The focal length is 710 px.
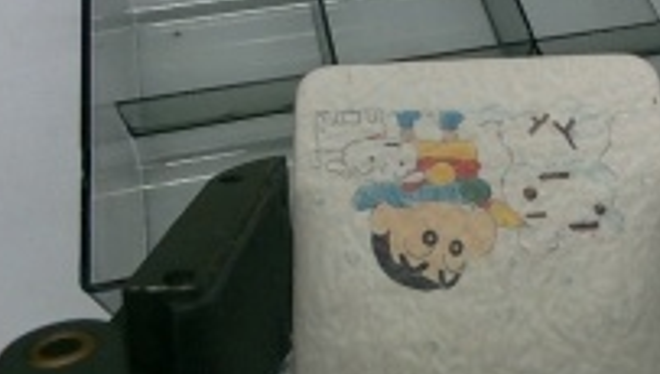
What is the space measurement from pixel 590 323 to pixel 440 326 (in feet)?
0.063

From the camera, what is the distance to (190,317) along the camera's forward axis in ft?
0.225

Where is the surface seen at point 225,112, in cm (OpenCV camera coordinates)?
(-2.9, -2.2, 20.8)

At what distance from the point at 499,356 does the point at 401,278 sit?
16 millimetres

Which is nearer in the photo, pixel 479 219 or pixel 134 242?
pixel 479 219

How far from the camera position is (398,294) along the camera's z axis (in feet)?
0.300

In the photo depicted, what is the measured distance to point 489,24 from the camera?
235 millimetres

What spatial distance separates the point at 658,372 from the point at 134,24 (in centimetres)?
20.1

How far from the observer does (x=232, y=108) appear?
8.16 inches

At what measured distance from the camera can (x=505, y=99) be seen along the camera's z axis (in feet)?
0.314

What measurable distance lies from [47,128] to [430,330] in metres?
0.171

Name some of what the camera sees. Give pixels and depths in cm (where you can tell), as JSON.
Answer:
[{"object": "open clear box", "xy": [427, 43]}, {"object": "white square tile", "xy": [492, 258], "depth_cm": 9.1}]

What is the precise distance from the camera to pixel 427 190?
0.094 m

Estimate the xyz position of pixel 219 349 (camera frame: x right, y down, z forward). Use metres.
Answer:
(-0.010, 0.016, 0.071)

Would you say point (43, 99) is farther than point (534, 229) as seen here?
Yes

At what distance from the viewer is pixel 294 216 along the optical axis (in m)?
0.097

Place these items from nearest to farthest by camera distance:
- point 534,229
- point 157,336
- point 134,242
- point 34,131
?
1. point 157,336
2. point 534,229
3. point 134,242
4. point 34,131

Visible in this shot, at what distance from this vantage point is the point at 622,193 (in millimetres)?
90
